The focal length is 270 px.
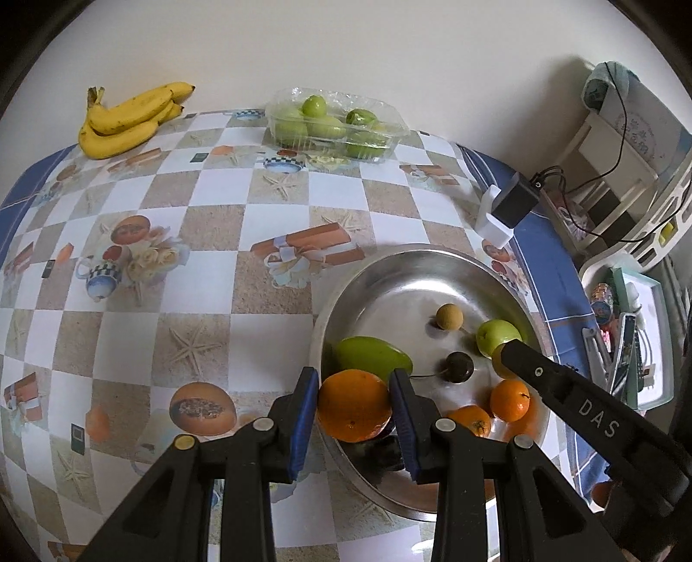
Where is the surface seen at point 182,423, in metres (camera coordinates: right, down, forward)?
(-0.123, 0.087, 0.151)

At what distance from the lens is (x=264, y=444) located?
0.066 meters

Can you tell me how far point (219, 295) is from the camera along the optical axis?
20.2 centimetres

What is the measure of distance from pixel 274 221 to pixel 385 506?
260 mm

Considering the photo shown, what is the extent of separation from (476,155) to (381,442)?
0.543 metres

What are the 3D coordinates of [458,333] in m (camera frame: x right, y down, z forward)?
(0.104, 0.029, 0.242)

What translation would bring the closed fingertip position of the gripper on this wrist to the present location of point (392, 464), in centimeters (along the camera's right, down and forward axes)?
(2.9, 7.6, 2.8)

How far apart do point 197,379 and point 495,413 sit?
25.0 cm

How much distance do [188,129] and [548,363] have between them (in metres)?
0.512

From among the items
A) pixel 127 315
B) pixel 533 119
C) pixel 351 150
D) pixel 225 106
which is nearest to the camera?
pixel 127 315

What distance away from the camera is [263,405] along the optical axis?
0.574ft

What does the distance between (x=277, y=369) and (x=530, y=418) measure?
0.239 meters

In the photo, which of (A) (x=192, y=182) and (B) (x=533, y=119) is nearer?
(A) (x=192, y=182)

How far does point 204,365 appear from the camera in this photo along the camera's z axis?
175 millimetres

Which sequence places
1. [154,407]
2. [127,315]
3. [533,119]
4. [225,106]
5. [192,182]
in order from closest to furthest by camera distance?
[154,407] < [127,315] < [192,182] < [225,106] < [533,119]

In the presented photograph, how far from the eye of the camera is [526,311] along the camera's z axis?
0.778 feet

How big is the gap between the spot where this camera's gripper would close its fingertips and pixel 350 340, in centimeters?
5.8

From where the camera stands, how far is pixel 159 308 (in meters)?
0.183

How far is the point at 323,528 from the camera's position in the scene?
0.141 metres

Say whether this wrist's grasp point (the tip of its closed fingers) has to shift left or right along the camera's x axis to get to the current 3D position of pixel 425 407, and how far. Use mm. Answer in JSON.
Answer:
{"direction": "right", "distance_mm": 26}

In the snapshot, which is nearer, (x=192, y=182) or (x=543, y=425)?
(x=543, y=425)

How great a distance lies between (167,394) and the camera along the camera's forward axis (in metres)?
0.157

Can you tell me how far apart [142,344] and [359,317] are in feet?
0.607

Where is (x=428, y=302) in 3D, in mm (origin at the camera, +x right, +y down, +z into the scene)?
(74, -1, 247)

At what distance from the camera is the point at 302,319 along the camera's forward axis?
21.2 cm

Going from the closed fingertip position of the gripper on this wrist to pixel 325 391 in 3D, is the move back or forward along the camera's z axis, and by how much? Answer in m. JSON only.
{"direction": "back", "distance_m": 0.024}
